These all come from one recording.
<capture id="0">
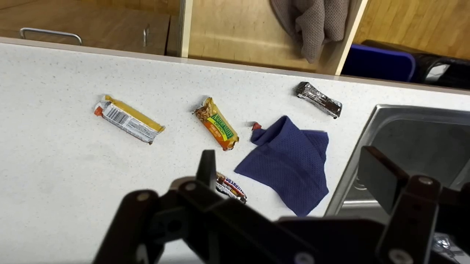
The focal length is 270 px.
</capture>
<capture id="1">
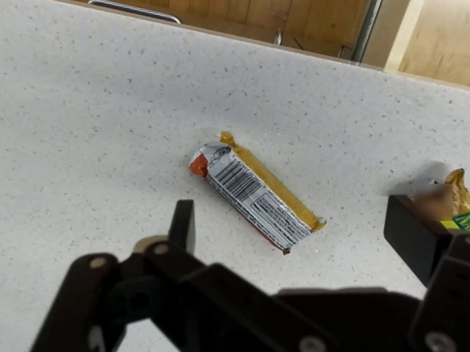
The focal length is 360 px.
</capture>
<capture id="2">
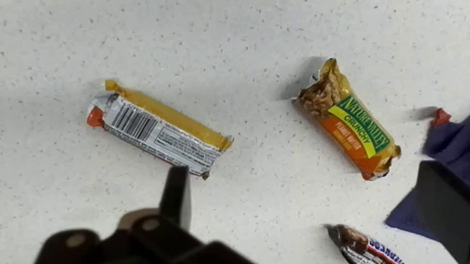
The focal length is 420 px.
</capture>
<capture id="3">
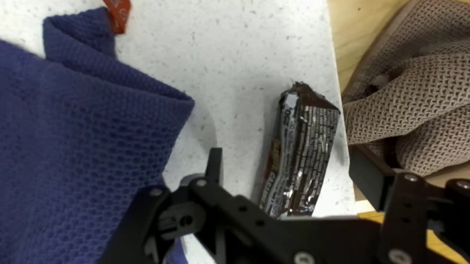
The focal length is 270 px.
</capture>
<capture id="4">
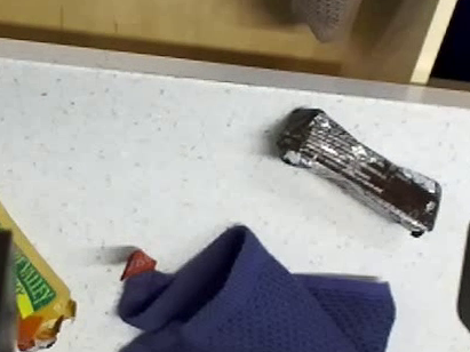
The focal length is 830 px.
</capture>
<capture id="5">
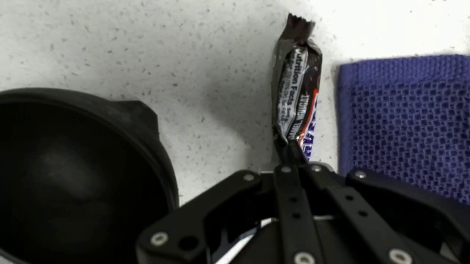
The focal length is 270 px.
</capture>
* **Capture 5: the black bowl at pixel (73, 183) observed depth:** 19.6 cm
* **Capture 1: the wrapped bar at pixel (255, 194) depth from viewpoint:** 29.1 cm
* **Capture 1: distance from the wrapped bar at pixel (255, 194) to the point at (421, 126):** 14.0 cm
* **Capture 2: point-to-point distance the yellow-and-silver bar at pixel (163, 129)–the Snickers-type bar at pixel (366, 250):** 24.6 cm
